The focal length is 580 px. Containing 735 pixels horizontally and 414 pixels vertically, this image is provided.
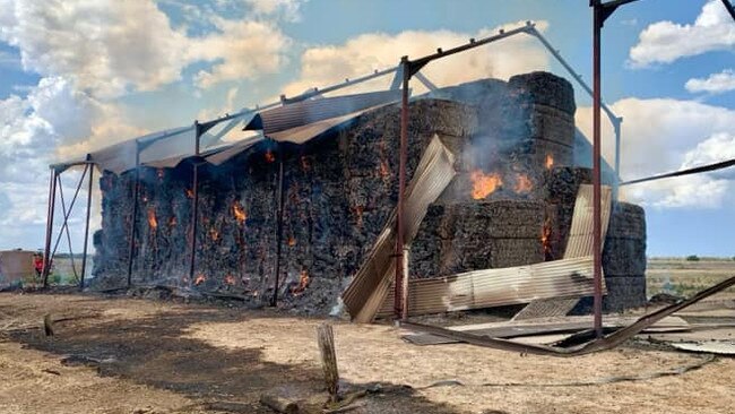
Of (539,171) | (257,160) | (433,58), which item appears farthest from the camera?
(257,160)

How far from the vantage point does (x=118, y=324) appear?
42.4 feet

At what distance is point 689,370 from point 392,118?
910 centimetres

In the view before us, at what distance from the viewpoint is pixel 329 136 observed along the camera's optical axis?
1598 centimetres

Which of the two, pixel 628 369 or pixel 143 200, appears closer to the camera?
pixel 628 369

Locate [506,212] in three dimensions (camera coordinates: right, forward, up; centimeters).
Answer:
(319, 1329, -12)

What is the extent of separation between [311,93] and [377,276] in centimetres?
885

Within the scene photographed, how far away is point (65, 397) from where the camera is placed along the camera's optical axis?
6.53m

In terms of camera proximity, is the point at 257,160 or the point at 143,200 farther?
the point at 143,200

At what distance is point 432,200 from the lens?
44.9 feet

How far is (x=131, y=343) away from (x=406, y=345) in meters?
4.93

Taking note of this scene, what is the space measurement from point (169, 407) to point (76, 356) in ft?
12.8

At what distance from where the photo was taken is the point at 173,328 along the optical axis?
1215 centimetres

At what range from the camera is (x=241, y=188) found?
19.4 m

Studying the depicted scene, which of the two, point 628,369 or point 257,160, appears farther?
point 257,160

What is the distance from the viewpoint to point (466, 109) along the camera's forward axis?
15.1 meters

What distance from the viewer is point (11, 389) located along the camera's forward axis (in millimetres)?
6953

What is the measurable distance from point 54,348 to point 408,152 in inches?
335

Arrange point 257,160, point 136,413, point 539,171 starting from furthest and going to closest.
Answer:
1. point 257,160
2. point 539,171
3. point 136,413

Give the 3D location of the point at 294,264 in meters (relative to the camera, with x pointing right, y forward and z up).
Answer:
(-2.12, 16.80, -1.66)

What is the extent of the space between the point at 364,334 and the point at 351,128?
6487 millimetres

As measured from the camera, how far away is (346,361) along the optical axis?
26.9ft

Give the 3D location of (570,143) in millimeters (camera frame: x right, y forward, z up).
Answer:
(5895, 16750, 1856)
